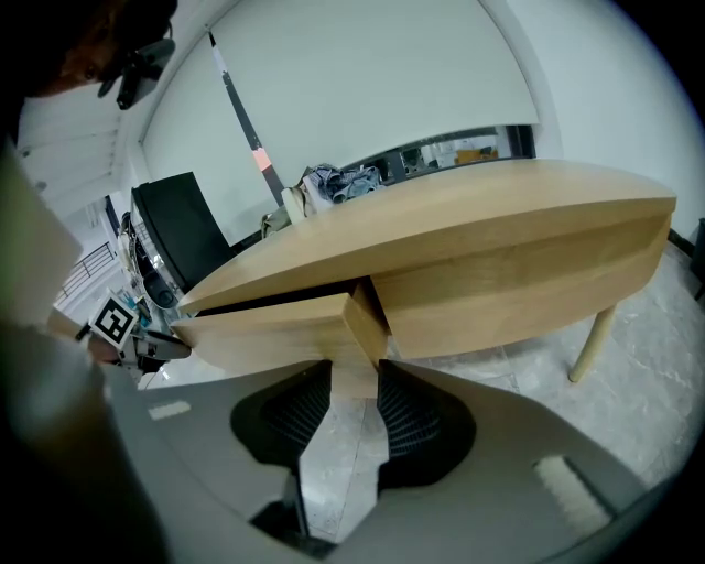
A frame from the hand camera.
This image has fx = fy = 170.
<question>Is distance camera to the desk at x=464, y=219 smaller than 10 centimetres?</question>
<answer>Yes.</answer>
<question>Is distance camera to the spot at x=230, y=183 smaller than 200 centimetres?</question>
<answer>Yes.</answer>
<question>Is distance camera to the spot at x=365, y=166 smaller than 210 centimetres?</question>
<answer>Yes.</answer>
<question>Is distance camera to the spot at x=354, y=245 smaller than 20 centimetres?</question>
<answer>Yes.</answer>
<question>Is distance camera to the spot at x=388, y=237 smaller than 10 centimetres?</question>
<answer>Yes.</answer>
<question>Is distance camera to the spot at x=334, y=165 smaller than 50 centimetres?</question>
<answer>No.</answer>
